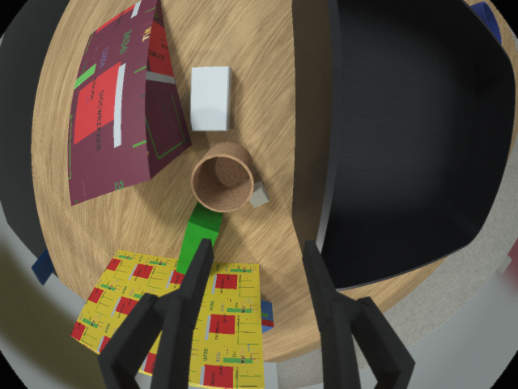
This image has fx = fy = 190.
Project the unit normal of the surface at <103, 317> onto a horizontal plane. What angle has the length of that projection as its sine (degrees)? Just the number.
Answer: 90
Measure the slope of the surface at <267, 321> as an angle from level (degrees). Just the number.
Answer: 89
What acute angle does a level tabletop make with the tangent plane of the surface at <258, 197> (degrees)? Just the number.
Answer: 0
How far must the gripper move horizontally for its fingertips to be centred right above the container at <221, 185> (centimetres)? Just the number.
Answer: 4
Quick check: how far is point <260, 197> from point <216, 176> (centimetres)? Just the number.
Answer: 5
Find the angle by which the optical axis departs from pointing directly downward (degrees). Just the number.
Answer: 28
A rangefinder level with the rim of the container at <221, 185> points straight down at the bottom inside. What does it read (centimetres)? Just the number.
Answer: 5
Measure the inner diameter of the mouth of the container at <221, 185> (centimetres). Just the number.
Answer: 5
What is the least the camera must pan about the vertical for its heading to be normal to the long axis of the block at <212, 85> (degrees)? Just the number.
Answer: 86
